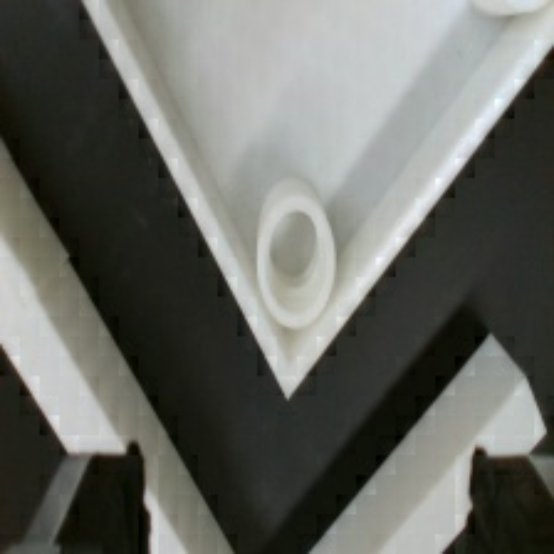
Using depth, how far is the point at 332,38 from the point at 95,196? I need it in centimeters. 11.7 centimeters
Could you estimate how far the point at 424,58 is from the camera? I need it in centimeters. 17.4 centimeters
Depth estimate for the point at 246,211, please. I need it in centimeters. 18.4 centimeters
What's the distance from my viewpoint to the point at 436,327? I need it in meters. 0.200 meters
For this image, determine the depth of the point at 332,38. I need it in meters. 0.172 meters
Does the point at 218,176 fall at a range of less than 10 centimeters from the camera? no
